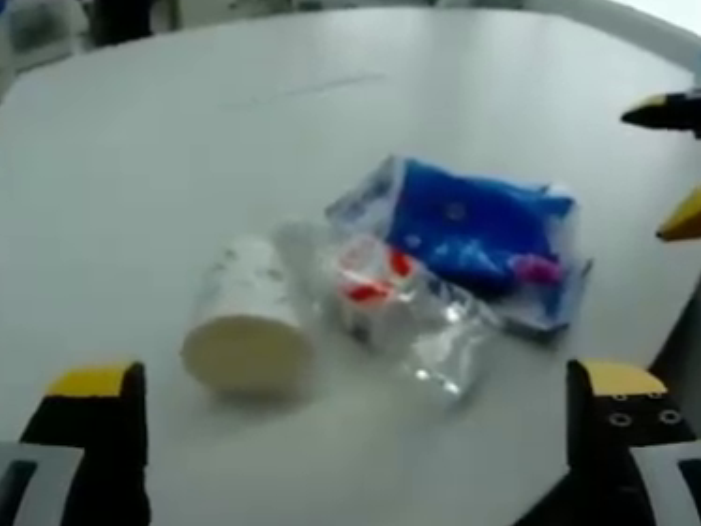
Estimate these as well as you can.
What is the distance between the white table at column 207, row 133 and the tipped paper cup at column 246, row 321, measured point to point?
350 millimetres
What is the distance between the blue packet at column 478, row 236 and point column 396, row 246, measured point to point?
62 millimetres
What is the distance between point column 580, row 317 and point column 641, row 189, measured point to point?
273 millimetres
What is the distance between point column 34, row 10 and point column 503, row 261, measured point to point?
2572 millimetres
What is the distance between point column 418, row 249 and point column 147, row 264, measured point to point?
216 millimetres
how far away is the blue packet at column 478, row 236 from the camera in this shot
280 millimetres
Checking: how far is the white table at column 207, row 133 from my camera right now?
458 millimetres
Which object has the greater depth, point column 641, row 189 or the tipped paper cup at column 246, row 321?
Point column 641, row 189
